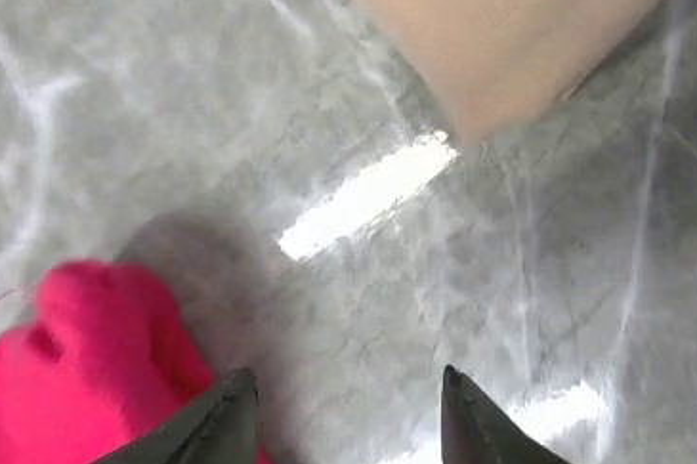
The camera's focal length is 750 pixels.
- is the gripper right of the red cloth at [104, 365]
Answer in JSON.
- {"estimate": true}
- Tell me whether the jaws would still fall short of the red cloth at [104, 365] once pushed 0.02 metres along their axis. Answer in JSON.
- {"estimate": true}
